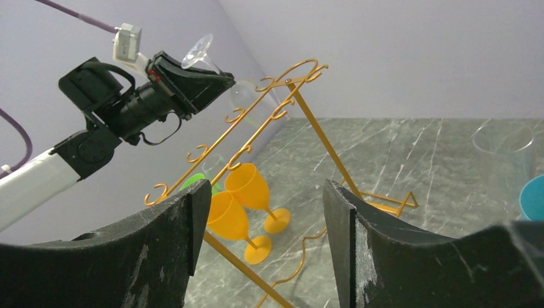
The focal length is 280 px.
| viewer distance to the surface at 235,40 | 916 mm |
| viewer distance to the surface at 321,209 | 646 mm |
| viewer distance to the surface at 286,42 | 818 mm |
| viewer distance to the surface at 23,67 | 601 mm |
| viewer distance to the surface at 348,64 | 731 mm |
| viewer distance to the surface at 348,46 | 693 mm |
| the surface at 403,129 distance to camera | 700 mm |
